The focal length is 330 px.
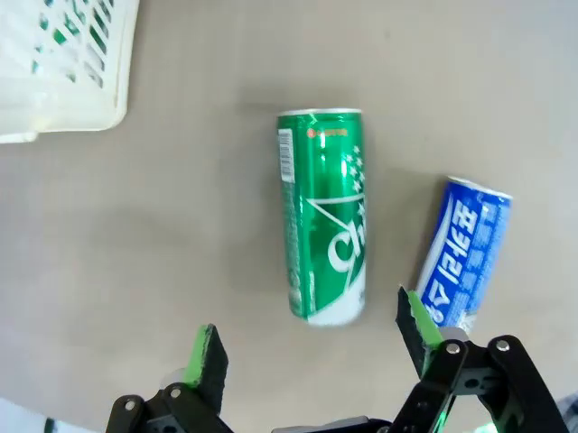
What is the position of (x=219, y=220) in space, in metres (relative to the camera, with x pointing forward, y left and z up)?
(0.229, 0.050, 0.001)

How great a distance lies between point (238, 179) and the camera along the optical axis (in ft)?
0.729

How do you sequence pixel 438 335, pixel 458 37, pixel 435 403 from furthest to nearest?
pixel 458 37 > pixel 438 335 > pixel 435 403

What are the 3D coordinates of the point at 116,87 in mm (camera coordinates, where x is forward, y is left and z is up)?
(186, 116, 91)

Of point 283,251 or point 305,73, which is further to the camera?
point 283,251

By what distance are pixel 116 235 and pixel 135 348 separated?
106 mm

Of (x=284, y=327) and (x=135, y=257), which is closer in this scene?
(x=135, y=257)

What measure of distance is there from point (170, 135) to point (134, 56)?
0.066m

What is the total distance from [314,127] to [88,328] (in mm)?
257

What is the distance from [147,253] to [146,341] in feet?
0.275

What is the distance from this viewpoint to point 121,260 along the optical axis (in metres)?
0.233

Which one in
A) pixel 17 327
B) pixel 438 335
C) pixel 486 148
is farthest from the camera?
pixel 17 327

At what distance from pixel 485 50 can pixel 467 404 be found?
37.4 cm

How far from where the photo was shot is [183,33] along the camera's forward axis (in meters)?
0.191

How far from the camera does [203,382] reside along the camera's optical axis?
0.347 ft

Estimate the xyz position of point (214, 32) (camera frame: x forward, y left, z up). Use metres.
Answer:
(0.193, 0.051, 0.129)

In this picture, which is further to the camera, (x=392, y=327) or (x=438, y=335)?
(x=392, y=327)

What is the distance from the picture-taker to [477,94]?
8.38 inches

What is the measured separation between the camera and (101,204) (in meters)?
0.220

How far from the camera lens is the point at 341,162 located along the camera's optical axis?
6.86 inches

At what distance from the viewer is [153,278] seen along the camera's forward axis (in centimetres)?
23.8

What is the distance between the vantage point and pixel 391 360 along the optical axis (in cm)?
27.4

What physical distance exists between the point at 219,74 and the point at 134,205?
11.1 cm
